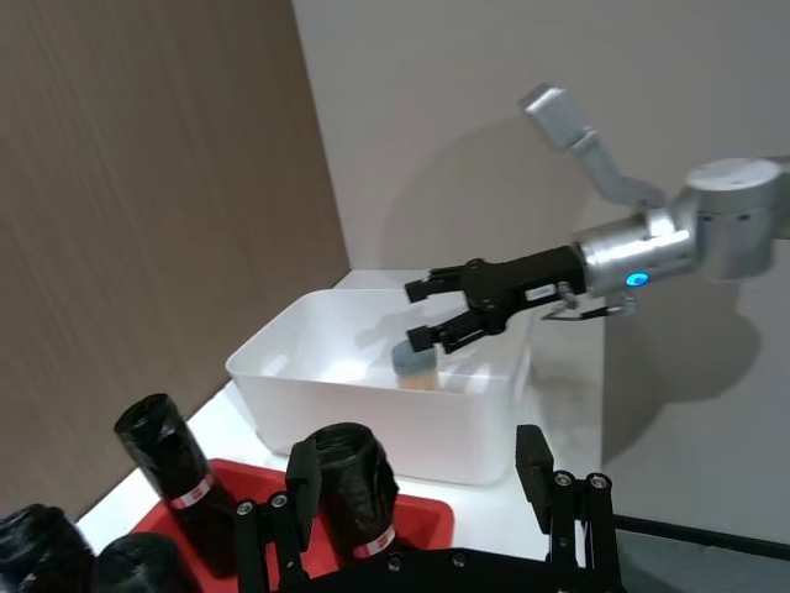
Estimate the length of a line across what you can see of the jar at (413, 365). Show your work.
True size ≈ 4.8 cm
Opposite edges: (393, 365), (437, 365)
Size in the image = 437 - 393 = 44 px
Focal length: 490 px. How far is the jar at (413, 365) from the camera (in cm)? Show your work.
Depth = focal length * true size / size in the image = 490 * 4.8 / 44 = 53.5 cm
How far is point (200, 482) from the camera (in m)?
0.369
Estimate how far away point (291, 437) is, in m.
0.503
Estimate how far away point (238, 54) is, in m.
0.699
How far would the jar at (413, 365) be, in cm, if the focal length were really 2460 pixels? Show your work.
Depth = focal length * true size / size in the image = 2460 * 4.8 / 44 = 268.4 cm
